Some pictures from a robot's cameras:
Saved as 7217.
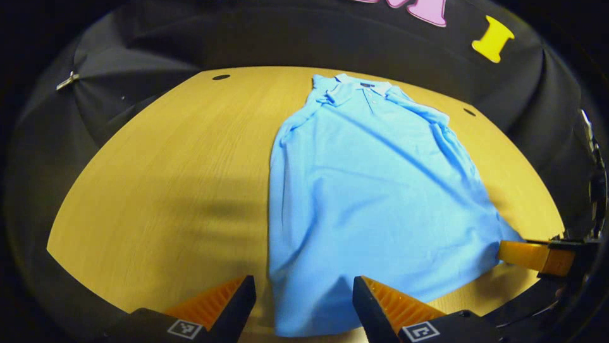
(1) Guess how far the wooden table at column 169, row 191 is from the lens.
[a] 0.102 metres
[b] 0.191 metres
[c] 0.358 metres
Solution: b
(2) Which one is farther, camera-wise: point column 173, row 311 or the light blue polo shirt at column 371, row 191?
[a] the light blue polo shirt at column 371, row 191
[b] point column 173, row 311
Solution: a
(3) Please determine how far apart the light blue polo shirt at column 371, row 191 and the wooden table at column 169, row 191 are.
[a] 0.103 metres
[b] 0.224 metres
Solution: b
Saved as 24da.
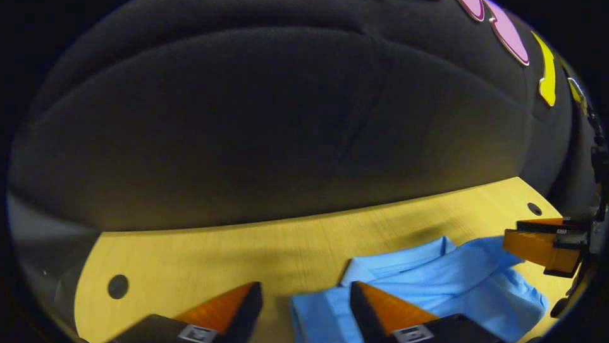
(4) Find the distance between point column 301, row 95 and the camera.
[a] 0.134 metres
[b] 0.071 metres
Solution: a
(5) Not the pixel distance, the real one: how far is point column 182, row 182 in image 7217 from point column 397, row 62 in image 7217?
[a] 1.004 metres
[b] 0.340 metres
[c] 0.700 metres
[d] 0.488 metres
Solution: c
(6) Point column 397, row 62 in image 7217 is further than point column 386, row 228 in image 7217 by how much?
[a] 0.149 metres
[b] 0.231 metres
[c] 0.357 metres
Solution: c
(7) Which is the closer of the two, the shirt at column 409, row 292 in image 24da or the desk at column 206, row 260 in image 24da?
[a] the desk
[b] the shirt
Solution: b
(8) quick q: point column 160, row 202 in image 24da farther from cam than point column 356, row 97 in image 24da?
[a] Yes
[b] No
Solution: a
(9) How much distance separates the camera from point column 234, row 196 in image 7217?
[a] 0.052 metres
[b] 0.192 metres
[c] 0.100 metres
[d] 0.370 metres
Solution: b
